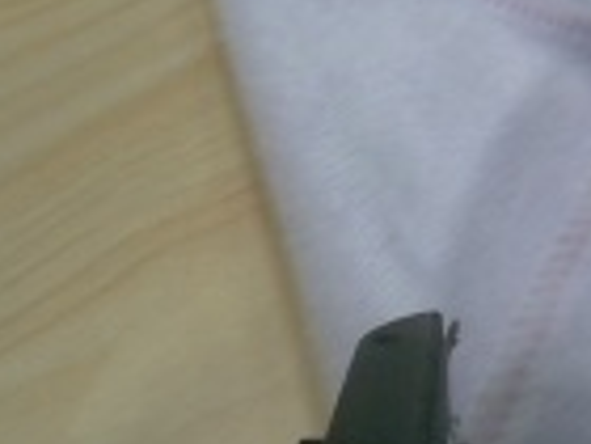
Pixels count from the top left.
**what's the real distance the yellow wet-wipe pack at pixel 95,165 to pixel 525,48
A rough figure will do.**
Not found

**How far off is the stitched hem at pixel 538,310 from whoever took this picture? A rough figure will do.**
Around 13 centimeters

